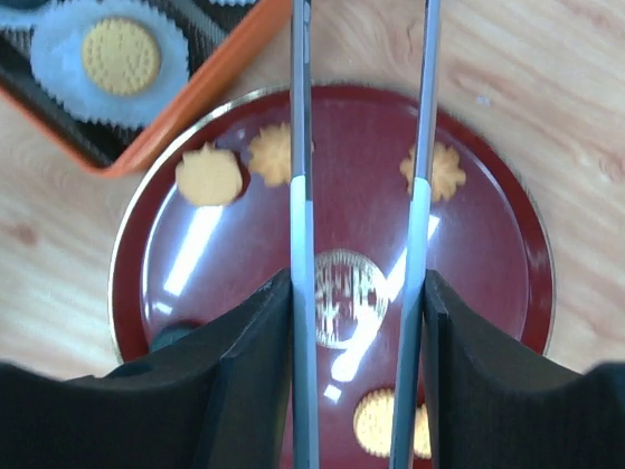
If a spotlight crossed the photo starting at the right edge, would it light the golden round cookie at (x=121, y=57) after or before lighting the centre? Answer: after
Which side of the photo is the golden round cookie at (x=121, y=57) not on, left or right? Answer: right
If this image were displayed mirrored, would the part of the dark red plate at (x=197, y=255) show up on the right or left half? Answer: right
